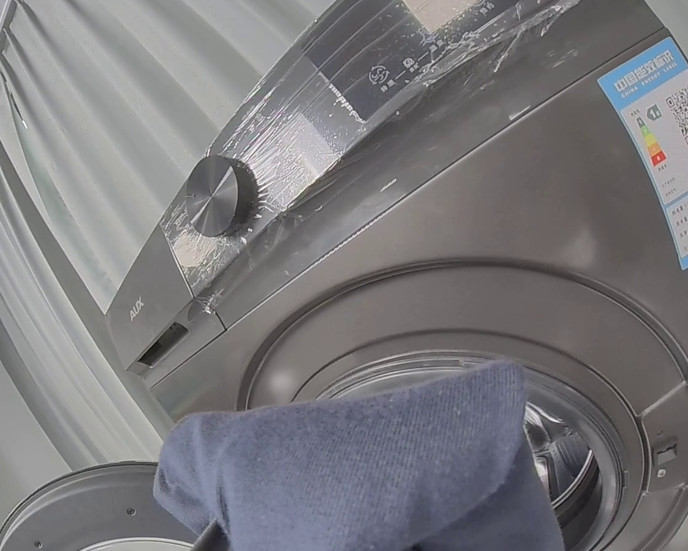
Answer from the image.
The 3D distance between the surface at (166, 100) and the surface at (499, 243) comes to 41.2 inches.
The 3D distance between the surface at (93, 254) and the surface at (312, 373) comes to 54.4 inches.
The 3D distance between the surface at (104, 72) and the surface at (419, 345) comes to 54.2 inches.
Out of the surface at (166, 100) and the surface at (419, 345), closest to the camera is the surface at (419, 345).
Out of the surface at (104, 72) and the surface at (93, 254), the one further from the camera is the surface at (93, 254).
